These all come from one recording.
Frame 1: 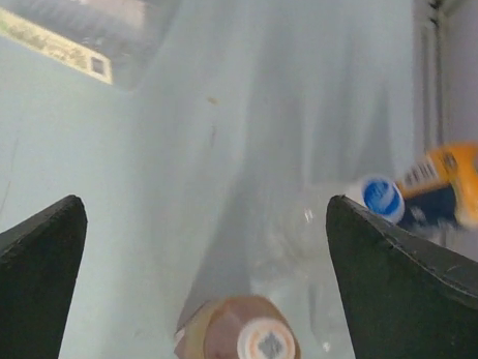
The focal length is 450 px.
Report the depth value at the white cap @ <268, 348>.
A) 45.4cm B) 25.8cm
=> B
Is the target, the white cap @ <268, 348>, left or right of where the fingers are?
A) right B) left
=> A
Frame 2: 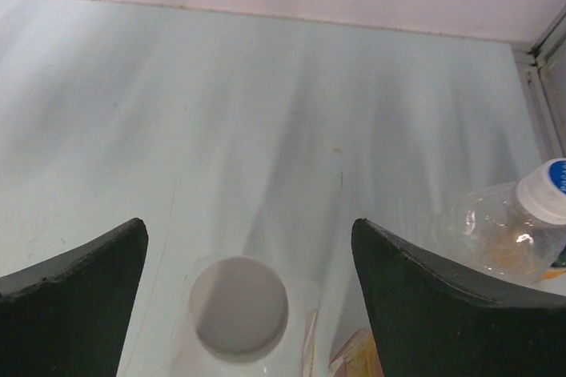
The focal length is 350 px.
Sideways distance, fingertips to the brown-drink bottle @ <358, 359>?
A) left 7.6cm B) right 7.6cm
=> B
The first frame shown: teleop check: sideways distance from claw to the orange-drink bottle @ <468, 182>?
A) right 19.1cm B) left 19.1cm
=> A
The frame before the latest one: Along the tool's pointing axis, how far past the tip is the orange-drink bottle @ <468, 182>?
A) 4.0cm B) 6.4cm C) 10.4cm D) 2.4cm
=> C
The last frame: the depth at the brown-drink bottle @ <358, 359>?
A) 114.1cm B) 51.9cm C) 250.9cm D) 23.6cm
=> D
